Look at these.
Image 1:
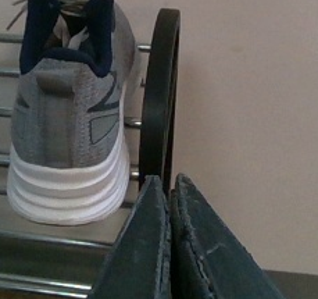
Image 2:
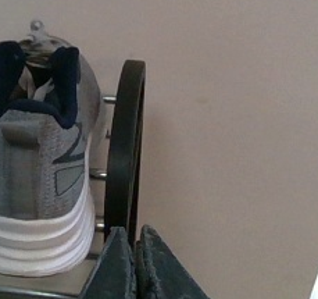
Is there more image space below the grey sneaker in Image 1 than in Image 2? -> yes
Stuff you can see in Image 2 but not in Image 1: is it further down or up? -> up
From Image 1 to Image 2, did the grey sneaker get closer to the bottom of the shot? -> yes
